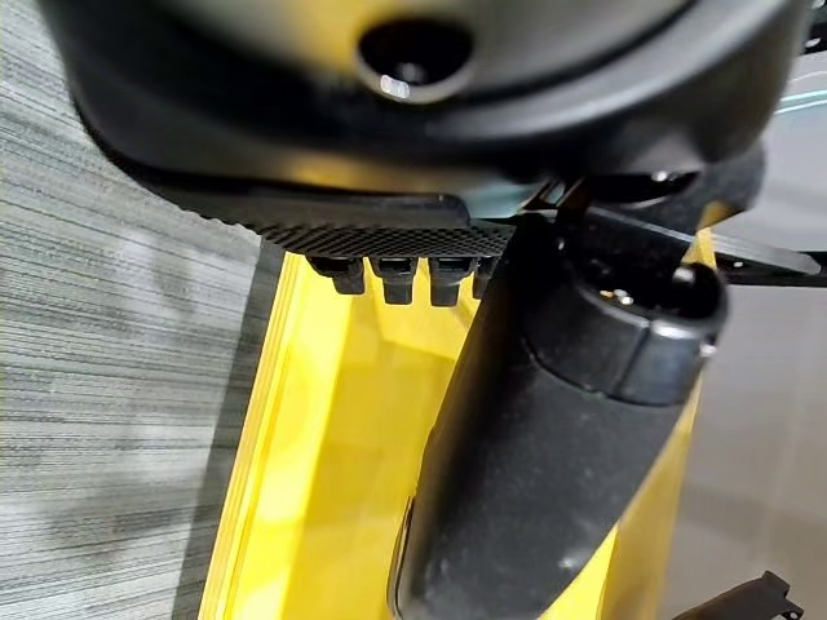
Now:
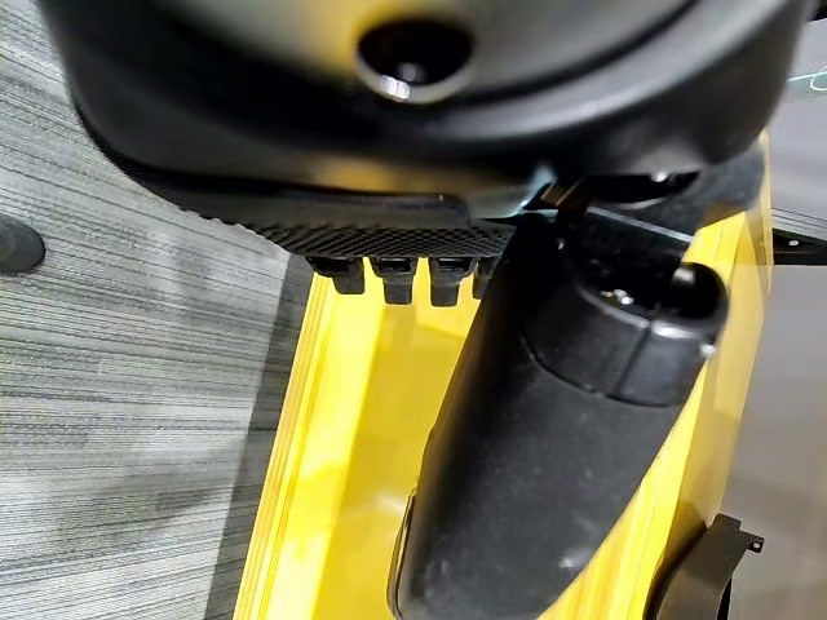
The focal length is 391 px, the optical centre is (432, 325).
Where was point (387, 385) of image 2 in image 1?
[351, 399]
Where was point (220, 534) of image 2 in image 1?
[182, 554]
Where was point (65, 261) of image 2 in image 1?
[16, 279]
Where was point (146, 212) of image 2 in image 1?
[103, 229]
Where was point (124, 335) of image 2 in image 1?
[79, 354]
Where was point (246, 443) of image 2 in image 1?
[208, 461]
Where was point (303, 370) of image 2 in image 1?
[264, 386]
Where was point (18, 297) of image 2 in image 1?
out of view
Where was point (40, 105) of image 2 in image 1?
out of view
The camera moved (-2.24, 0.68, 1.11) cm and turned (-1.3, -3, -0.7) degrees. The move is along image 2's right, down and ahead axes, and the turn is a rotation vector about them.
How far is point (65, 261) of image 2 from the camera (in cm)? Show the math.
In image 1: (16, 279)
Lens distortion: small
Without the rotation = (16, 279) rotated by (1.3, 3, 0.7) degrees = (57, 268)
Shift in x = 57 − 65 = -8 px, too small to triangulate
Depth by eye ≈ 45.4 cm
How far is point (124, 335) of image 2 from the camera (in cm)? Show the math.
In image 1: (79, 354)
Lens distortion: small
Without the rotation = (79, 354) rotated by (1.3, 3, 0.7) degrees = (115, 340)
Shift in x = 115 − 124 = -9 px, too small to triangulate
Depth by eye ≈ 49.7 cm
